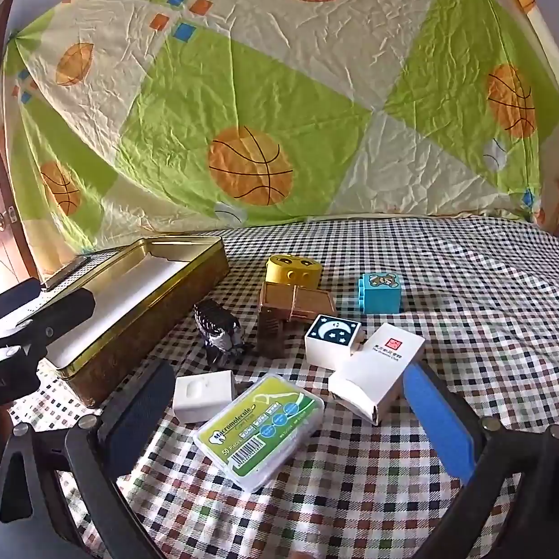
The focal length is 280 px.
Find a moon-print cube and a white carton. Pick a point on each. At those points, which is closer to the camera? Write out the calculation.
Moon-print cube: at (331, 339), depth ≈ 20.8 cm
White carton: at (366, 384), depth ≈ 17.1 cm
Compare the depths: 17.1 < 20.8
Closer: white carton
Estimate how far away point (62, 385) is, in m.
0.217
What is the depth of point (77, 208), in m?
0.533
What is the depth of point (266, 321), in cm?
25.8
